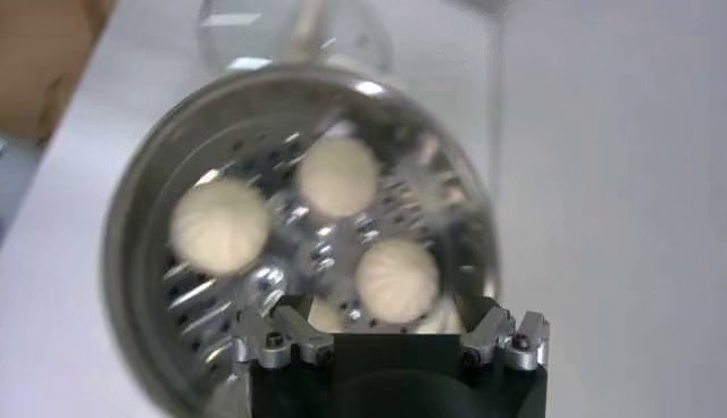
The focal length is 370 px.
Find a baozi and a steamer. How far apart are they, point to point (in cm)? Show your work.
Baozi: pixel (337, 176), depth ≈ 32.7 cm
Steamer: pixel (142, 228), depth ≈ 27.1 cm
Offset in the image plane ≈ 14.6 cm
Depth offset = 32.7 - 27.1 = 5.6 cm
Distance = √(offset in the image plane² + depth offset²) = √(14.6² + 5.6²) = 15.6 cm
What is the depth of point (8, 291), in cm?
37.5
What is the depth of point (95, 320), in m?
0.39
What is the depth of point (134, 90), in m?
0.47
